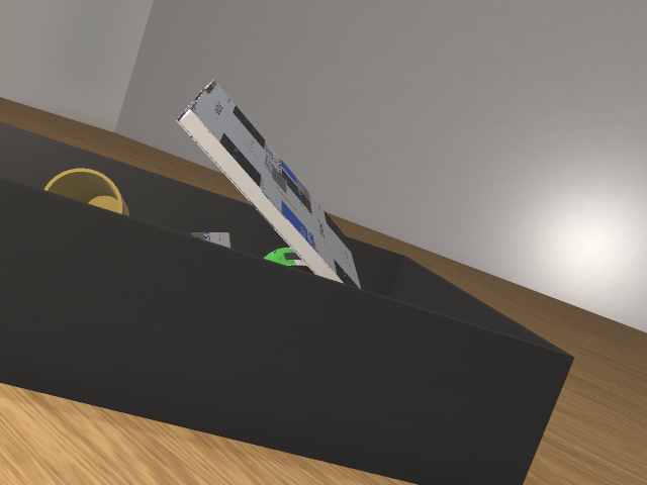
How much more remote from the camera is the point at 631,391 than the book @ 268,184?
a) 124 mm
b) 538 mm
c) 258 mm
d) 1122 mm
b) 538 mm
Tell me the distance from the camera to the point at 286,471.
a) 325 mm
b) 203 mm
c) 838 mm
d) 522 mm
a) 325 mm
For my depth test, please say which of the point at 30,372 and the point at 539,470 is the farther object.
a) the point at 30,372
b) the point at 539,470
b) the point at 539,470
which one is more distant the point at 314,250 or the point at 297,286
a) the point at 297,286
b) the point at 314,250
b) the point at 314,250
